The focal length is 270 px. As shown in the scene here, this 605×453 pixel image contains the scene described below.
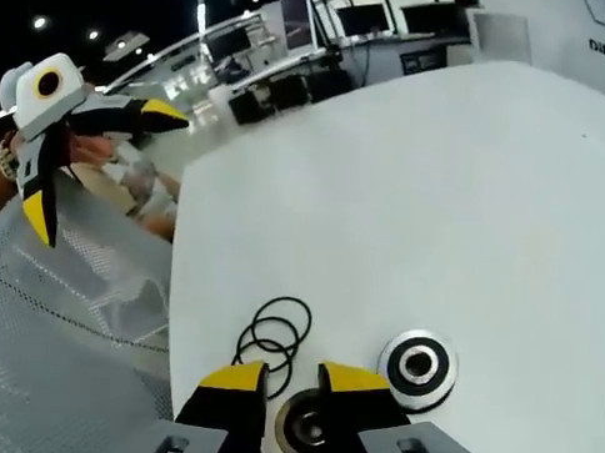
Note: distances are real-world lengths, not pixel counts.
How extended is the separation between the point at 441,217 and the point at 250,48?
3794 mm

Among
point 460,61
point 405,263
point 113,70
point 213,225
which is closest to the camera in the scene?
point 405,263

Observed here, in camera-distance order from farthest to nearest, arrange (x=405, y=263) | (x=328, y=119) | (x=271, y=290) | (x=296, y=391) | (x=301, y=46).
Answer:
(x=301, y=46)
(x=328, y=119)
(x=271, y=290)
(x=405, y=263)
(x=296, y=391)

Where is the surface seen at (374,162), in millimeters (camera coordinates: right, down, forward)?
(83, -74, 291)

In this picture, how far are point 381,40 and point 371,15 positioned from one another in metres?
0.535

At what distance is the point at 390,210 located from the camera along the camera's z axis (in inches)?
8.79

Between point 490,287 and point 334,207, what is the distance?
0.514ft

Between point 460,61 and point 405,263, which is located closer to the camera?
point 405,263

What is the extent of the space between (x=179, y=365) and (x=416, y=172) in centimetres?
28.1

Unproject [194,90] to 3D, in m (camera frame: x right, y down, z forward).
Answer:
(-2.234, -2.885, 4.680)

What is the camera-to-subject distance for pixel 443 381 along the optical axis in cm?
9.5

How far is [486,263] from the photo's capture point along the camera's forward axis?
0.495 feet

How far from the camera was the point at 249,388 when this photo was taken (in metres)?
0.083

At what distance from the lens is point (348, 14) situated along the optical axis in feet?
6.464

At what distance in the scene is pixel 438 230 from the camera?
0.189 m

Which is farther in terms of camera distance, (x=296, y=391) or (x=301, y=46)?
(x=301, y=46)

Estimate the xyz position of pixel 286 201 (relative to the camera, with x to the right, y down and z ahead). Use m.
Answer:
(-0.017, -0.027, 0.283)

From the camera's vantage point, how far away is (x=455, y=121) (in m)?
0.318

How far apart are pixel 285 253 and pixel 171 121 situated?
0.502 feet

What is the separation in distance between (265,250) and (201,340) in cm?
9.7

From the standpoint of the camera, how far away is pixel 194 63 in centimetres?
436.3

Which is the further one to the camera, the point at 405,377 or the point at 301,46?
the point at 301,46

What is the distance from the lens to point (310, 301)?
17.9 cm
